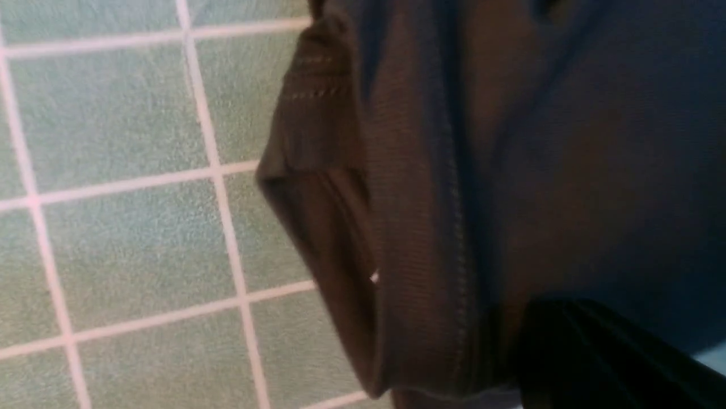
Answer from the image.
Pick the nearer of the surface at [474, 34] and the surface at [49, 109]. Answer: The surface at [474, 34].
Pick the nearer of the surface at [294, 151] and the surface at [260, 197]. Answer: The surface at [294, 151].
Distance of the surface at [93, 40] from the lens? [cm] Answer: 14.0cm.
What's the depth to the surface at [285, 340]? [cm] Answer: 15.8cm.
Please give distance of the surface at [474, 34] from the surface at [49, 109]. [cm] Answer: 11.2cm.
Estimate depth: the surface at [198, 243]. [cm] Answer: 15.0cm.
